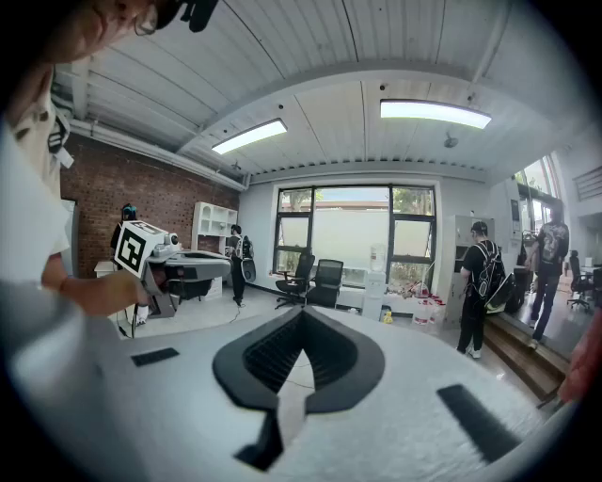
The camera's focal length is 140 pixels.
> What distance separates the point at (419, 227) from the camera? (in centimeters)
Approximately 241.9 centimeters.
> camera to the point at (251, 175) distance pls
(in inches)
It's about 140.8 inches away.
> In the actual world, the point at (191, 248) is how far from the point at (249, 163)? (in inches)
Estimated: 89.5 inches.
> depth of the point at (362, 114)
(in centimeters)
Maybe 137.7 centimeters.
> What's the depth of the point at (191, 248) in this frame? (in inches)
I'd say 101.2 inches.
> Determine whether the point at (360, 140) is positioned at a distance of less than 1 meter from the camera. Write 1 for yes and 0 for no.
0
